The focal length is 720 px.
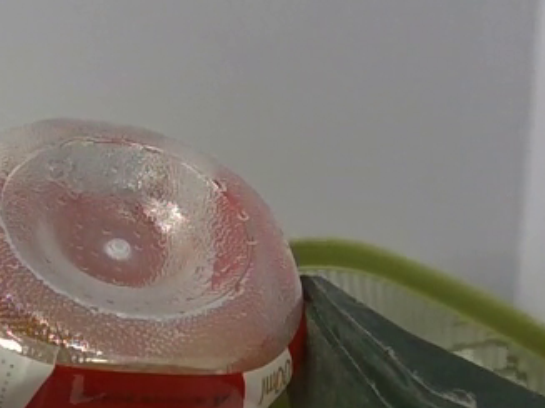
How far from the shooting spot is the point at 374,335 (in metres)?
0.112

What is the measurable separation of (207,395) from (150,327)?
1.3 centimetres

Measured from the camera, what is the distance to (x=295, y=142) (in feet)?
1.791

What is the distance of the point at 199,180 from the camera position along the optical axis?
137 millimetres

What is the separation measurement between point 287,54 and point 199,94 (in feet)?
0.215

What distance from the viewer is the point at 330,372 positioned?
118mm

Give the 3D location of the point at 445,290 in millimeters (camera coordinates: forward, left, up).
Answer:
(372, -81, -42)

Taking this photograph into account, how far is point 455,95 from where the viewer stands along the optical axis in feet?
1.795

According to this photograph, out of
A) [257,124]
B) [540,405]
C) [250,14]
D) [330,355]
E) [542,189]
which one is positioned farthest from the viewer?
[542,189]

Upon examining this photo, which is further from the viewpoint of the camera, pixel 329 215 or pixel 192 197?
pixel 329 215

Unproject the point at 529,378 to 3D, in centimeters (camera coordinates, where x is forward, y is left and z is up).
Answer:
(36.3, -11.5, -8.1)

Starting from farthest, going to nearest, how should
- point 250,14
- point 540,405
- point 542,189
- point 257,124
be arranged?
point 542,189, point 257,124, point 250,14, point 540,405

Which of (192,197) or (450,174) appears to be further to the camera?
(450,174)

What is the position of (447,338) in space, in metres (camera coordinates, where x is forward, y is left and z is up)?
(0.391, -0.086, -0.068)

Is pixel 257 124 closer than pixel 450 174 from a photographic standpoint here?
Yes

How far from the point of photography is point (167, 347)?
10.6 centimetres

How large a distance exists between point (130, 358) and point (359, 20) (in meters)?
0.428

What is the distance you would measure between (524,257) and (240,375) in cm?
59.3

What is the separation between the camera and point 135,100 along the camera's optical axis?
0.496 metres

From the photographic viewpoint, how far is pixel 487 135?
572 mm

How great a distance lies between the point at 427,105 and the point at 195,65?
0.172 metres

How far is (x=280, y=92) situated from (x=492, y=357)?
232mm

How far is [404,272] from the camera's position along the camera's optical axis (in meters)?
0.383
